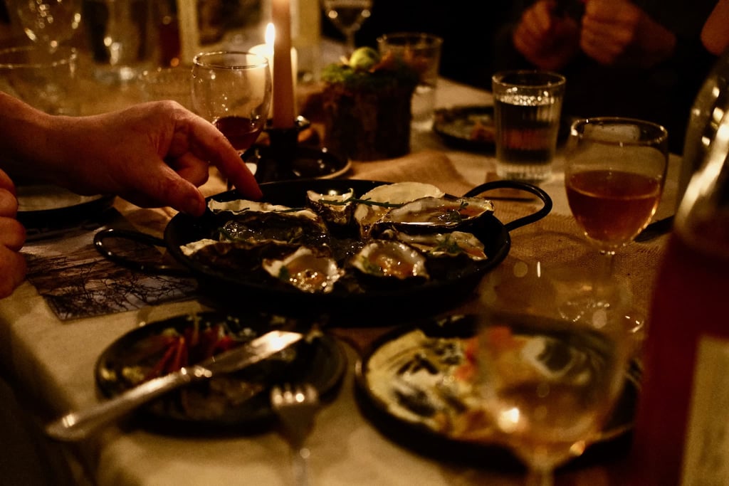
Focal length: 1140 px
A gripper closing on the wine glass at x=614, y=186 needs an opening of about 0.084 m.
The distance between the lens and the wine glass at x=614, y=186 is 0.991 m.
In the real world, the longest dimension of the dark ceramic plate at x=448, y=409 is about 0.198 m.
